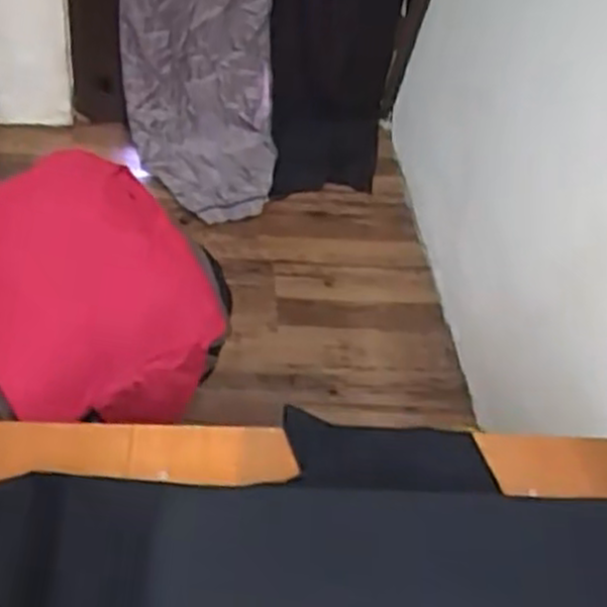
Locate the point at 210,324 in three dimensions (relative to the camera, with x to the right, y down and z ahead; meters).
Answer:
(-0.141, 0.029, 1.147)

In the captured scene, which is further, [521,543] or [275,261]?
[275,261]

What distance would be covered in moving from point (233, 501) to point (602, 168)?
1621 millimetres

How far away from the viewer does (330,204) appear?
2.140 m

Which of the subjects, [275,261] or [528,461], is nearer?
[528,461]

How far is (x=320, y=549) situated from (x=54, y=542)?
0.723ft

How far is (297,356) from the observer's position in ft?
5.919

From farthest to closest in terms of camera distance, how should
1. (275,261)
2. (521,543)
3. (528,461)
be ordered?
(275,261)
(528,461)
(521,543)

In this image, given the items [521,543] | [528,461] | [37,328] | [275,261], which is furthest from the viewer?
[275,261]

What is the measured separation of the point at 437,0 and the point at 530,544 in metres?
1.883

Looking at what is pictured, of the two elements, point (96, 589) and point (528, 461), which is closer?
point (96, 589)

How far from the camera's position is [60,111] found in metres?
2.061

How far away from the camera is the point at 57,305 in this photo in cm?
122.4

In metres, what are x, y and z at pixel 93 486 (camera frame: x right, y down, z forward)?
(-0.180, 0.154, 0.656)

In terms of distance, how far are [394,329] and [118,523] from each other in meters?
1.297

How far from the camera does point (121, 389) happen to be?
1142 mm

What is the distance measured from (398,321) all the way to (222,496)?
1.291 metres

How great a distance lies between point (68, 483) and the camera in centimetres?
65.5

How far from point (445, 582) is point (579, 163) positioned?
161.0cm

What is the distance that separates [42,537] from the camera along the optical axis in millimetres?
652

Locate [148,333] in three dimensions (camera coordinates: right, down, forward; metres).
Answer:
(-0.237, 0.045, 1.166)

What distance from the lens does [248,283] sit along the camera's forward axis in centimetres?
188.7

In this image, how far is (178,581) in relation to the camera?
2.139 feet
